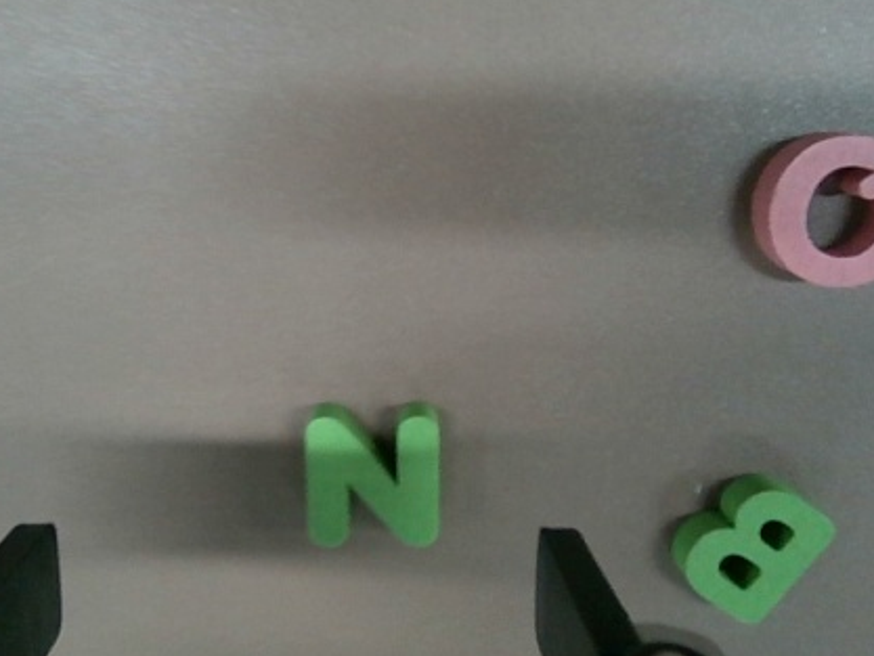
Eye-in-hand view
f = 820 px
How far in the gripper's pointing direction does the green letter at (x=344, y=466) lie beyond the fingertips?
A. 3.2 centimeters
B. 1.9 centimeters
B
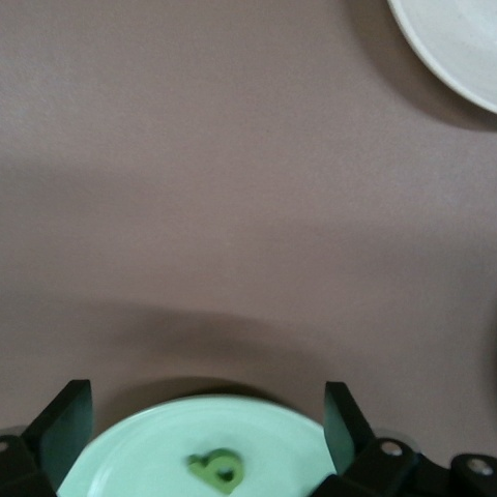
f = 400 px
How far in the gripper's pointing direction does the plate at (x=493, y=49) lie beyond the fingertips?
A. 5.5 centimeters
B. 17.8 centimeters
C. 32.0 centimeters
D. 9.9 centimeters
A
